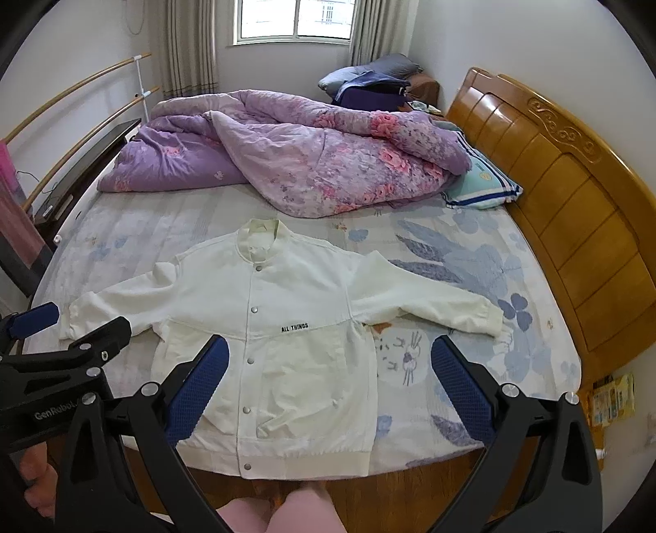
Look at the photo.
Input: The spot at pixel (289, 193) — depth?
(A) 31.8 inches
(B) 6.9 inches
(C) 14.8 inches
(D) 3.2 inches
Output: (A) 31.8 inches
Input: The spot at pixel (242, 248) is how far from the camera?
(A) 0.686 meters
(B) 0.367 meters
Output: (A) 0.686 meters
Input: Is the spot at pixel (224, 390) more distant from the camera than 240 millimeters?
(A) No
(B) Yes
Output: (B) Yes
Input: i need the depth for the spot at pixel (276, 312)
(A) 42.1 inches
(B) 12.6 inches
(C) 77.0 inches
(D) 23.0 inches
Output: (D) 23.0 inches
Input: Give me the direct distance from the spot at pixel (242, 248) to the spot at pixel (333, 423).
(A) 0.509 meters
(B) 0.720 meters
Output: (A) 0.509 meters
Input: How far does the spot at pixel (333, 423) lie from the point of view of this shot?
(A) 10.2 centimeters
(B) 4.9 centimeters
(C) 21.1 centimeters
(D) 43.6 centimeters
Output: (D) 43.6 centimeters
